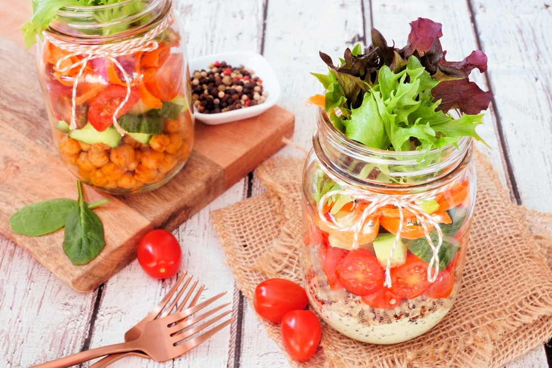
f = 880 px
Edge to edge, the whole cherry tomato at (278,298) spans 26 mm.
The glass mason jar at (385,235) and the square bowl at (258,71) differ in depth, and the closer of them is the glass mason jar.
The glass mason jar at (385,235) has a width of 89 mm.
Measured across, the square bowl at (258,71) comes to 69 mm.
